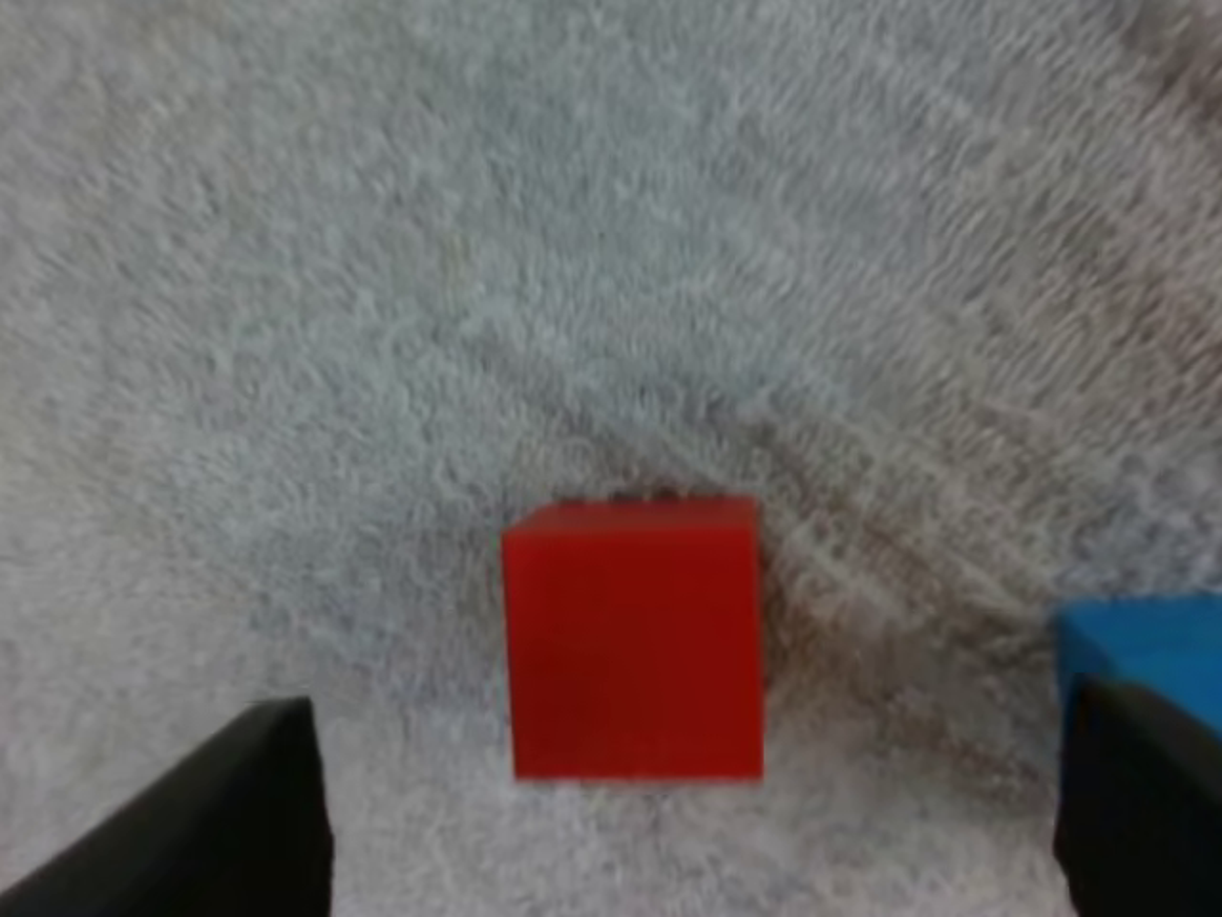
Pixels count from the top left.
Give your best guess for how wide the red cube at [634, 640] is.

Around 3.8 cm.

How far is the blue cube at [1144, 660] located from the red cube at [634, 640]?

Around 7.8 cm.

